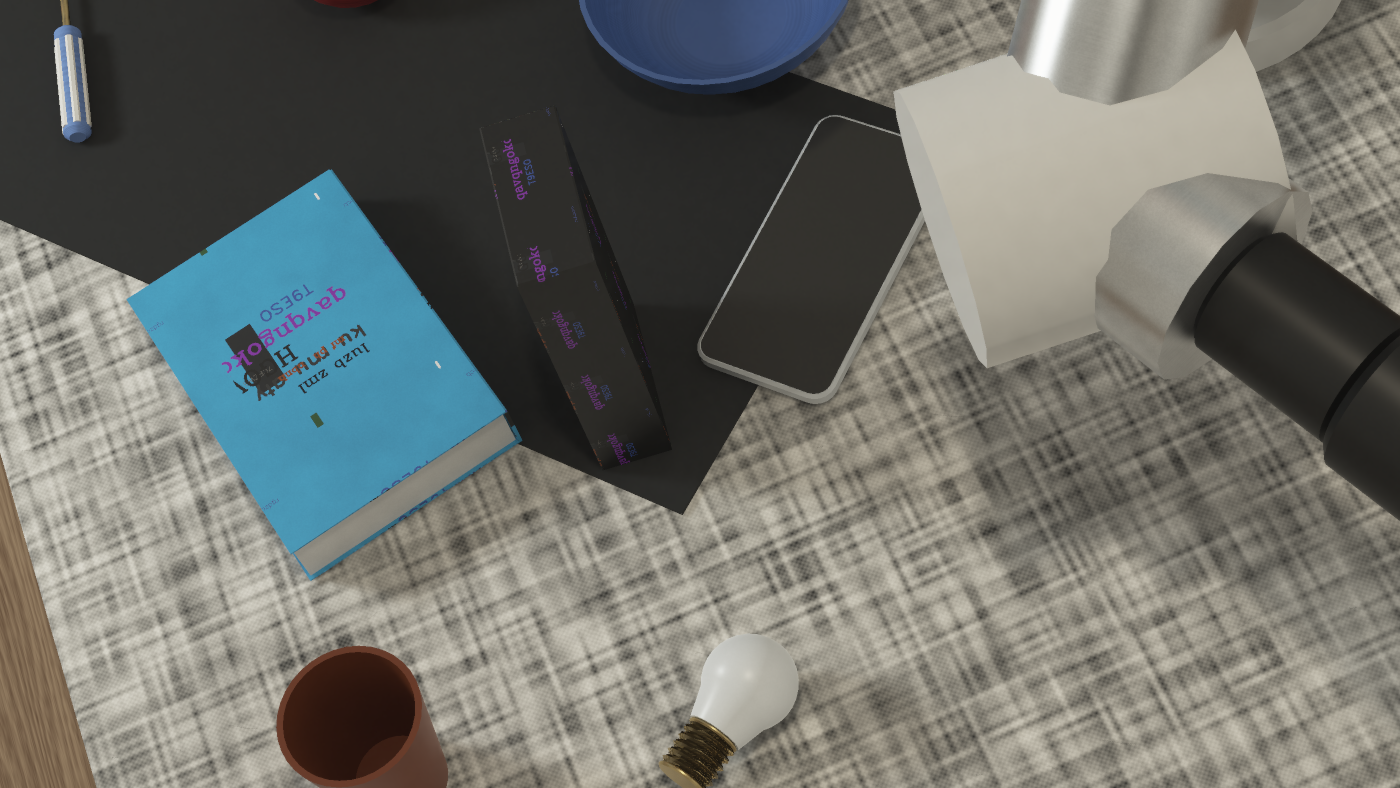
Prompt: When you look at this picture and think about how far things are from the camera, which would you say is nearer, the screwdriver seen at 72,79 or the cup seen at 359,724? Tell me briefly.
Response: Should be the cup.

Prompt: please estimate depth for the book seen at 323,373
Tell me briefly.
Response: Depth: 1.27 m.

Prompt: Estimate the real-world distance between the spot at pixel 853,150 and the book seen at 323,373. Tell me briefly.
Response: 0.29 m or so.

Prompt: Give me the range from the camera to the phone seen at 818,264. Tell me briefly.
Response: Roughly 1.28 m.

Prompt: How much is the distance from the screwdriver seen at 72,79 to the phone seen at 818,264? Tell me briefly.
Response: About 0.43 m.

